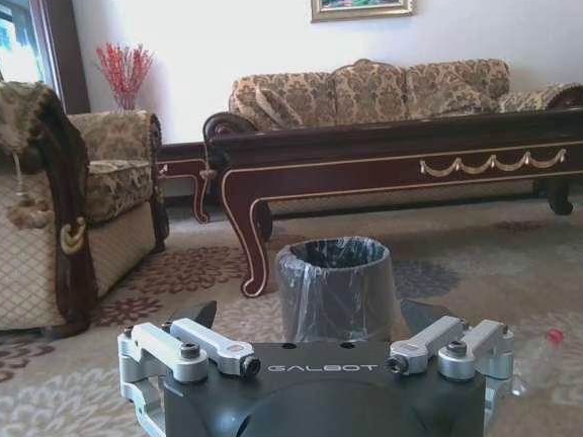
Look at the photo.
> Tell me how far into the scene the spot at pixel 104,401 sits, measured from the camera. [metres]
0.79
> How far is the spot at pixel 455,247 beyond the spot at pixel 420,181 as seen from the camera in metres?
0.41
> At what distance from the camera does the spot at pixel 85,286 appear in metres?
1.12
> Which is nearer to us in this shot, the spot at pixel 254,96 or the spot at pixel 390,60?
spot at pixel 254,96
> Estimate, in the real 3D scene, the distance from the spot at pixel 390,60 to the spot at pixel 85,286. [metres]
2.82
